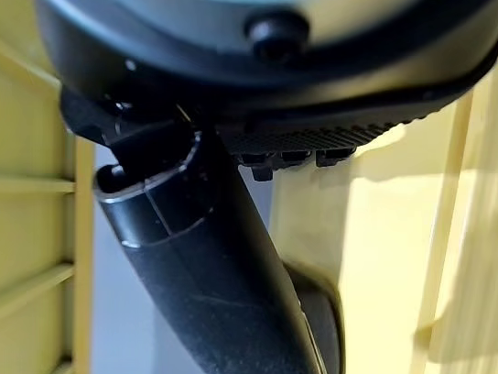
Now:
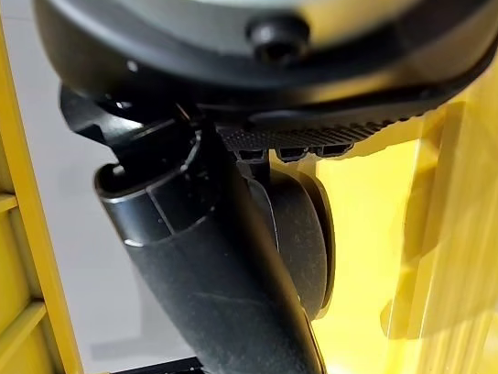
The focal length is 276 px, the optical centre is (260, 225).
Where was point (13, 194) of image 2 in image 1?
[72, 263]
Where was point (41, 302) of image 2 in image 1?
[69, 363]
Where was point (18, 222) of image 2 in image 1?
[70, 289]
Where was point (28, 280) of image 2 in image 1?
[64, 343]
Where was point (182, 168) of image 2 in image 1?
on the gripper
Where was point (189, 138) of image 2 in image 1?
on the gripper
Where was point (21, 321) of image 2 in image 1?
out of view
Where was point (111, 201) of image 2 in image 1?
on the gripper
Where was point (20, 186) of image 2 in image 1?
[80, 259]
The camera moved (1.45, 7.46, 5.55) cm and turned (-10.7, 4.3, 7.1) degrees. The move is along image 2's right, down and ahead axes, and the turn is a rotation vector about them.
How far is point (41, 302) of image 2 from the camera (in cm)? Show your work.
Match in image 1: (69, 363)
Lens distortion: small
Corrected for the turn = (69, 363) rotated by (10.7, -4.3, -7.1) degrees = (69, 331)
Parallax in y = 331 - 302 = 29 px
Pixels from centre = 331 - 225 = 106 px
Depth = (focal length · move down - pixels from centre · move ahead) / parallax = (276 · 7.46 - 106 · 5.55) / 29 = (2058.96 - 588.3) / 29 = 1470.66 / 29 = 50.7 cm
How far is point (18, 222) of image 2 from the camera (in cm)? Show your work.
Match in image 1: (70, 289)
Lens distortion: small
Corrected for the turn = (70, 289) rotated by (10.7, -4.3, -7.1) degrees = (52, 263)
Parallax in y = 263 - 222 = 41 px
Pixels from centre = 263 - 225 = 38 px
Depth = (focal length · move down - pixels from centre · move ahead) / parallax = (276 · 7.46 - 38 · 5.55) / 41 = (2058.96 - 210.9) / 41 = 1848.06 / 41 = 45.1 cm
